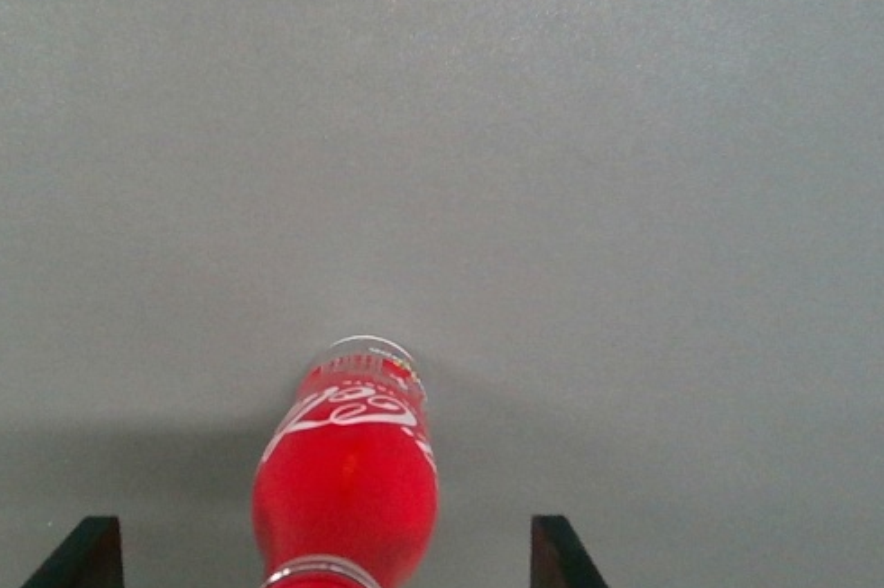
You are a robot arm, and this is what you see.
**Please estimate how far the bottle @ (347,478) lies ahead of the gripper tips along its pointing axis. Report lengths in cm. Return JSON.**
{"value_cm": 1.6}

